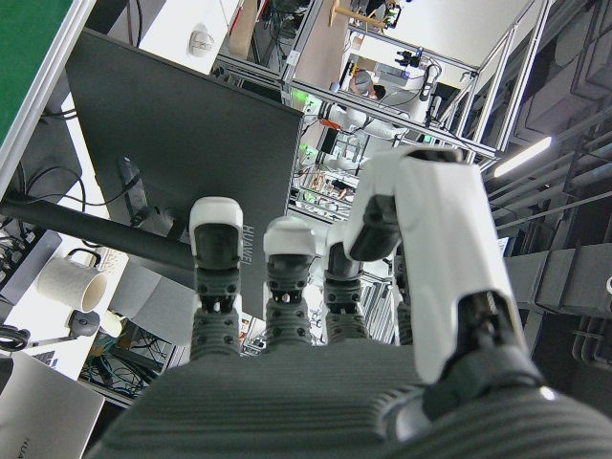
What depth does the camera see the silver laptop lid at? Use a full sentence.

Measured from the camera, the silver laptop lid is 76.4 cm away.

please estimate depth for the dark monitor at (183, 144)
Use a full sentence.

The camera is separated from the dark monitor at (183, 144) by 57.8 cm.

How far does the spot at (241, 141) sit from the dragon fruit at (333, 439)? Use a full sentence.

I'd need a view that shows the dragon fruit, and this one doesn't.

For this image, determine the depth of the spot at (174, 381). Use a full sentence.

The distance between the camera and the spot at (174, 381) comes out to 11.3 cm.

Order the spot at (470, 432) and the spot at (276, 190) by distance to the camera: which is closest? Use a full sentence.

In the depth comparison of the spot at (470, 432) and the spot at (276, 190), the closer one is the spot at (470, 432).

